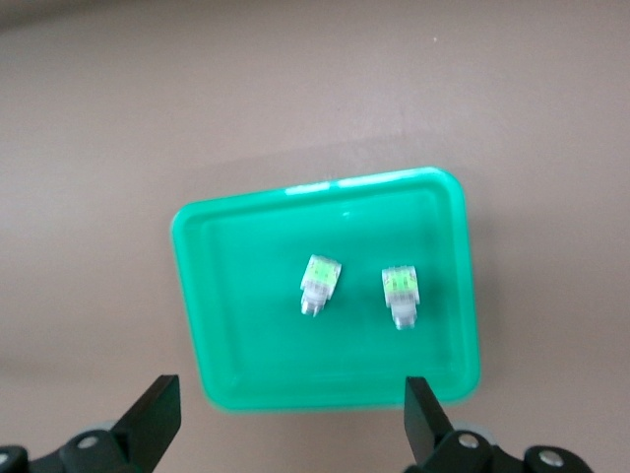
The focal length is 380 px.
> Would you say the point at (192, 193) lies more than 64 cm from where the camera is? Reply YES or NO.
NO.
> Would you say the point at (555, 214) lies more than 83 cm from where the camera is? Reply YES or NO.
NO.
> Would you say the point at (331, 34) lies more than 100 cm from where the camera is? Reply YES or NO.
NO.
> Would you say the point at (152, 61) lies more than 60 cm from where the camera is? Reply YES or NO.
NO.
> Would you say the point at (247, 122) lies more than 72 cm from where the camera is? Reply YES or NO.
NO.
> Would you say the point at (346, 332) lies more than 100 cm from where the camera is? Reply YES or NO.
NO.
